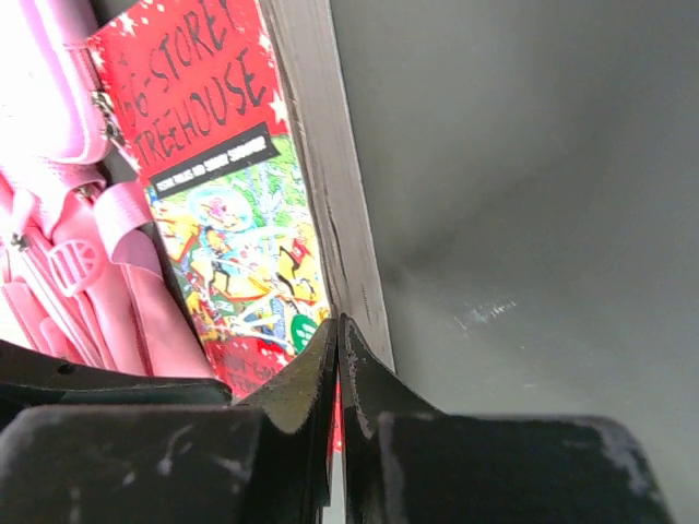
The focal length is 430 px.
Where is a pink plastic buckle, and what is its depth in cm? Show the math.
Position in the image: (76, 262)
Edges: (65, 241), (88, 286)
Size in pixels = √((88 − 65)² + (286 − 241)²) = 51 px
Actual size ≈ 3.3 cm
Distance from the camera = focal length × actual size ÷ size in pixels = 430 × 3.3 ÷ 51 = 27.8 cm
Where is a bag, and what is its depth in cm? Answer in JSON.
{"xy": [85, 294], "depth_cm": 29.1}
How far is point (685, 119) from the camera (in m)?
0.090
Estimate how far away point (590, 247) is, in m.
0.113
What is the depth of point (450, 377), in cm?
16.5
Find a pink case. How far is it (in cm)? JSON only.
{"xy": [55, 122], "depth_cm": 20.7}
